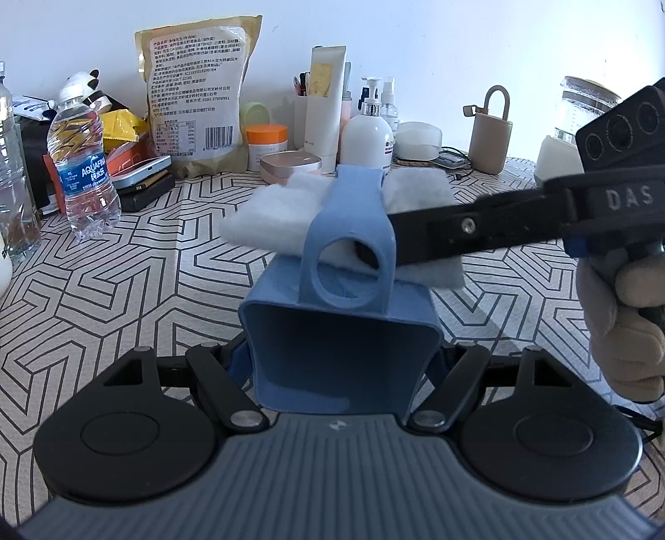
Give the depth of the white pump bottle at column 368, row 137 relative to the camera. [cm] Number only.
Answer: 40.0
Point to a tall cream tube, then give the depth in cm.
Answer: column 326, row 104, 37.0 cm
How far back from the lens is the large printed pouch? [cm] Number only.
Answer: 33.5
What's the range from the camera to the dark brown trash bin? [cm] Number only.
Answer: Not in this picture.
